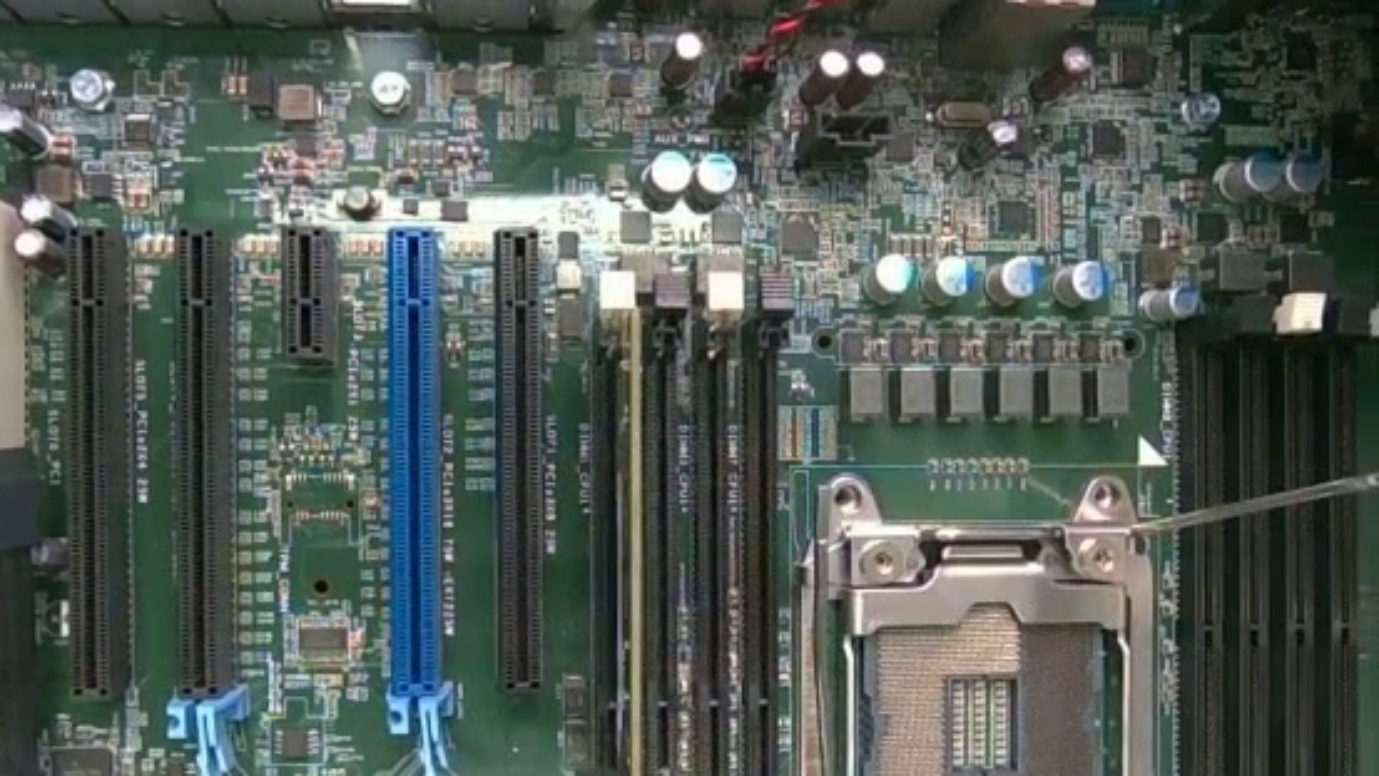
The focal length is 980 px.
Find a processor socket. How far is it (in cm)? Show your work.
Pixel: (984, 647)
Endpoints: (821, 720), (1152, 707)
Span in the image = √((1152 − 821)² + (720 − 707)²) = 331 px
Actual span ≈ 7.1 cm
Distance = focal length × actual span / span in the image = 980 × 7.1 / 331 = 21.0 cm
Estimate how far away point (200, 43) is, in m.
0.194
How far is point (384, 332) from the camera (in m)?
0.196
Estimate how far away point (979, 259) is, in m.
0.204
